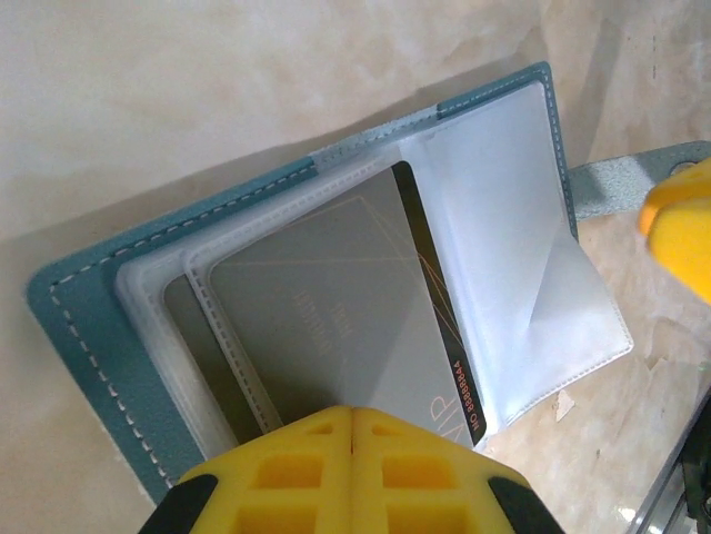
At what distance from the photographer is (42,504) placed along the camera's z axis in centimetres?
7.2

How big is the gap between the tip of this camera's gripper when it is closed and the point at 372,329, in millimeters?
22

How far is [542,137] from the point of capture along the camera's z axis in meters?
0.139

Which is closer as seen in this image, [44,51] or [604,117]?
[44,51]

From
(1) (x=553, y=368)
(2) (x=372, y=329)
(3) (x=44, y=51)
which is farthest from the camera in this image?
(1) (x=553, y=368)

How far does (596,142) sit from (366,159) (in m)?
0.140

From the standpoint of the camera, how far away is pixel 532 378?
14.1 centimetres

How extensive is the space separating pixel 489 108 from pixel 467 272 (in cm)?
4.7

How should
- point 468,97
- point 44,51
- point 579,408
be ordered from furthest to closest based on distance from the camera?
1. point 579,408
2. point 468,97
3. point 44,51

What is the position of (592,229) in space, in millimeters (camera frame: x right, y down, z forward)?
(105, -18, 187)

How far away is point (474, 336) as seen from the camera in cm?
12.3

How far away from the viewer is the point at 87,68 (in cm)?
7.4

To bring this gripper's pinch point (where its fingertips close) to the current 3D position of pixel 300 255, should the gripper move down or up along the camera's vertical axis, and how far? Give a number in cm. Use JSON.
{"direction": "up", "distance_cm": 3.7}

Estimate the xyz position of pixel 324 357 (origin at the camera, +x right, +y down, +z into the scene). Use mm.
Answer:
(-5, 18, 91)

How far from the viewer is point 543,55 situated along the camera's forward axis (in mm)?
159

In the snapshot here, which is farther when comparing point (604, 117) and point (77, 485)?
point (604, 117)

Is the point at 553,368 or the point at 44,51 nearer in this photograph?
the point at 44,51

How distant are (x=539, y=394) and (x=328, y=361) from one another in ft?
0.291

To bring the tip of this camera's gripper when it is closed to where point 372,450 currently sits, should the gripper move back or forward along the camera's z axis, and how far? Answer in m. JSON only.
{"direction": "back", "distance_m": 0.021}

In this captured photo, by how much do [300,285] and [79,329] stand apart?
0.038m

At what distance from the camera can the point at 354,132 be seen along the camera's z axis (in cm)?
10.9

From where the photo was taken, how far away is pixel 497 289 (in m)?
0.129

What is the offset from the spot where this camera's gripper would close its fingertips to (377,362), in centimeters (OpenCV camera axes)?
(0.6, -1.4, 0.6)

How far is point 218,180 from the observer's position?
0.290 ft

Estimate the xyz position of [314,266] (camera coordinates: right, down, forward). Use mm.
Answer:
(-7, -1, 87)

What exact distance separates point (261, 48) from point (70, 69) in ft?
0.122

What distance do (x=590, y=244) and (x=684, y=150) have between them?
0.057 meters
